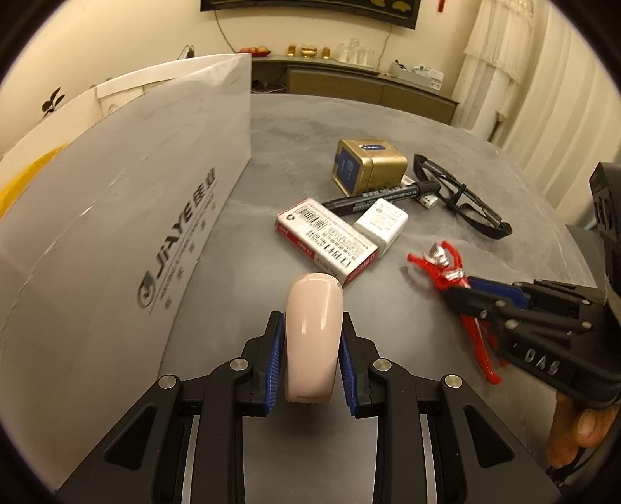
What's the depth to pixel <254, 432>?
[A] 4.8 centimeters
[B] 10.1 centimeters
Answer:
B
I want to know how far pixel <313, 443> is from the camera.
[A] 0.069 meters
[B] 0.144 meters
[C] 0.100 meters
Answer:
C
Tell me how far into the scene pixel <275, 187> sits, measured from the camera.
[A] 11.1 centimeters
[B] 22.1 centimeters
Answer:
B
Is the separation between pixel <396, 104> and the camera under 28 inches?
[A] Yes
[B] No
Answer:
B
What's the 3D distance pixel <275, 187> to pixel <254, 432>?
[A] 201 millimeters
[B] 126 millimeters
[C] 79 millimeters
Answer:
A
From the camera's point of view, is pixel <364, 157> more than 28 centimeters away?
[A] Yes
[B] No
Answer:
B
